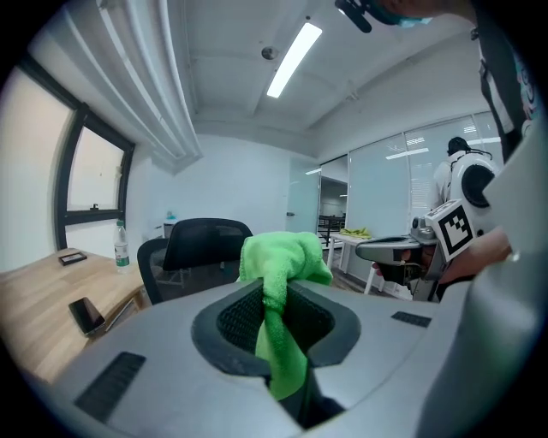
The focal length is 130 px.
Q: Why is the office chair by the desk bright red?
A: It isn't red; it's black.
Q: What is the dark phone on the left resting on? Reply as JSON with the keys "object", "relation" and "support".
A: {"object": "phone", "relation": "on", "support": "wooden table"}
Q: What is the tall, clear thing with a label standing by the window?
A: It is a plastic bottle.
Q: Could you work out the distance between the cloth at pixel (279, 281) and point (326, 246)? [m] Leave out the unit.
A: 3.7
